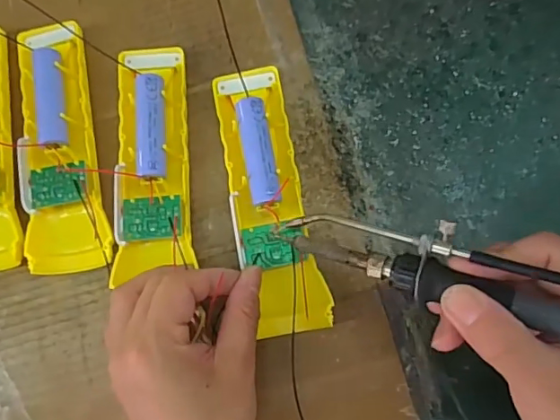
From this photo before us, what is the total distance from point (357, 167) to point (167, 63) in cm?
13.6

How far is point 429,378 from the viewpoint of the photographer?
299 mm

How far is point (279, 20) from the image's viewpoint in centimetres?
32.3

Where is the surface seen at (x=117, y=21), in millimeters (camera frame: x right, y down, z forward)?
(-108, -125, 333)

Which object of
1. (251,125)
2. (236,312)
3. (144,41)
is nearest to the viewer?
(236,312)

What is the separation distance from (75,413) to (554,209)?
0.315 meters

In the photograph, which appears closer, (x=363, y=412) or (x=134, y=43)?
(x=363, y=412)

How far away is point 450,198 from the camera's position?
1.018 feet

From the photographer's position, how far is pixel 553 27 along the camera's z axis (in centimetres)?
30.9

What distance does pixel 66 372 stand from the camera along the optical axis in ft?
1.012

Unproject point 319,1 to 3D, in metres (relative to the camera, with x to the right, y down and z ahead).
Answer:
(0.025, -0.136, 0.328)

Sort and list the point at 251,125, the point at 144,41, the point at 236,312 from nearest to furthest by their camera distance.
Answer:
1. the point at 236,312
2. the point at 251,125
3. the point at 144,41

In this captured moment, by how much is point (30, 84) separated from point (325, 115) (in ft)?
0.601

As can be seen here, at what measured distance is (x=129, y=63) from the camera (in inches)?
12.39

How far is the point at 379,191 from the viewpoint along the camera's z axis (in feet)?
1.034

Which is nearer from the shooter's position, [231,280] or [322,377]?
[231,280]

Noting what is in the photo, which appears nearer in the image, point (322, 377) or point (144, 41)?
point (322, 377)

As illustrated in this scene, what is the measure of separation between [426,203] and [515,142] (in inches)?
2.54

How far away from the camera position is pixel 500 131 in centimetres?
31.0

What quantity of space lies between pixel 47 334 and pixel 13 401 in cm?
4.4

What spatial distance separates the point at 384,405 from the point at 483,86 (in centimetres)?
20.2

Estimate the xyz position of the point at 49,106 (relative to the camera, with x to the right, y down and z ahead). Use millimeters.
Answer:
(-141, -63, 305)

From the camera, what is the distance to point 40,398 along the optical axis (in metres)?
0.307
